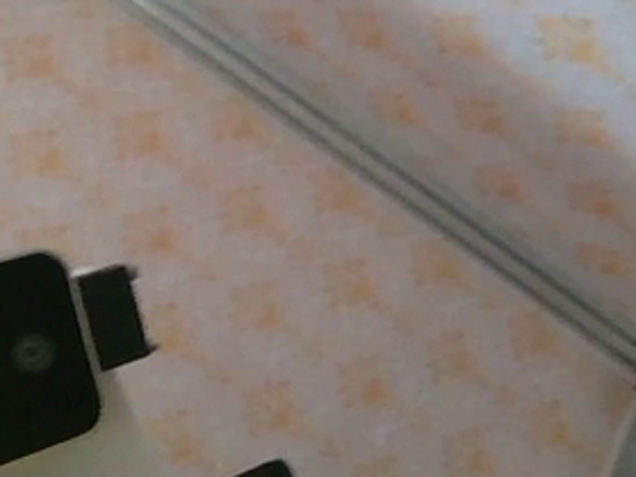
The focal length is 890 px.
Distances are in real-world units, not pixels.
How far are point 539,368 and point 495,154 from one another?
0.24m

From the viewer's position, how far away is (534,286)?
0.90 metres

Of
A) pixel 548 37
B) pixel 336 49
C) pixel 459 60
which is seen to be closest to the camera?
pixel 548 37

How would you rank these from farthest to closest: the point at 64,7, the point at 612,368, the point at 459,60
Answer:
the point at 612,368
the point at 64,7
the point at 459,60

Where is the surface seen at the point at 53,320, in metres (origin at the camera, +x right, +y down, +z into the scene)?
(-0.056, 0.017, 0.189)

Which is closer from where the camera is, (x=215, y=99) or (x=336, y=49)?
(x=336, y=49)

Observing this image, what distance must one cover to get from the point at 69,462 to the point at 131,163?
66.7 centimetres

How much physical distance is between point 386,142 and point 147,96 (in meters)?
0.24

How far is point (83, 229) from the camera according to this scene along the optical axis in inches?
31.87

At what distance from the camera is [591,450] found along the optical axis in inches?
35.26

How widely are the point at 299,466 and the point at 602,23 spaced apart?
46.1 centimetres

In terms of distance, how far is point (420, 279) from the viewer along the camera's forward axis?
88.8cm

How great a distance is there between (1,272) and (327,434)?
66.7 centimetres

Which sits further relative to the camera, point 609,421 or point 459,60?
point 609,421

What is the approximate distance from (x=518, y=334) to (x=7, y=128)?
1.744 feet

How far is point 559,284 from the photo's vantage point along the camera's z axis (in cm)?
90.3

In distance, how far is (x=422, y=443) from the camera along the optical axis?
2.783ft

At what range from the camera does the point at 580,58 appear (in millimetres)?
639

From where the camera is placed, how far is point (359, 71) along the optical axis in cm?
80.7

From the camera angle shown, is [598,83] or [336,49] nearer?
[598,83]

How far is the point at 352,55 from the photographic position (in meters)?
0.79

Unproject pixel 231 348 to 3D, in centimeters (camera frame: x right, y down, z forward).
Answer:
(-7.9, 9.9, 82.0)

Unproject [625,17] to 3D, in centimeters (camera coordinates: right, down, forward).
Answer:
(20.5, -14.8, 58.6)
